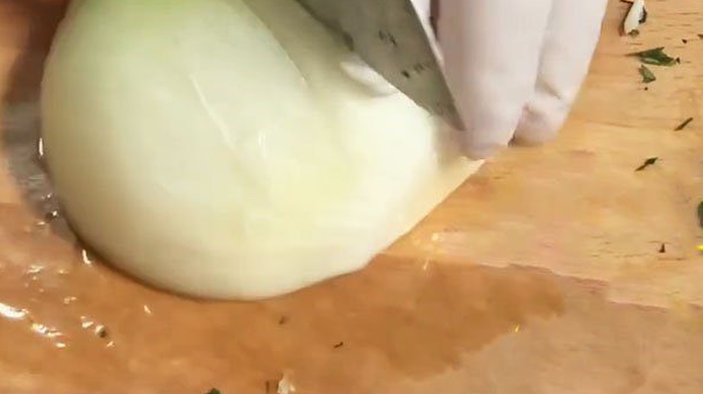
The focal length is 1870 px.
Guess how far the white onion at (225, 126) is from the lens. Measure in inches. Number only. 14.4
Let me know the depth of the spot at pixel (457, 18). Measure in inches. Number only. 14.7
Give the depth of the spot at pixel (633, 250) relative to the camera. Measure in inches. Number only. 15.1
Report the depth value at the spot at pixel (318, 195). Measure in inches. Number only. 14.6
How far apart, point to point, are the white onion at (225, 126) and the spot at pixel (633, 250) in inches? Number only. 3.5
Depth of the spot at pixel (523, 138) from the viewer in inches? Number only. 15.6
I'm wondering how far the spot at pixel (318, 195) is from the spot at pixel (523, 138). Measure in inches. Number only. 2.0
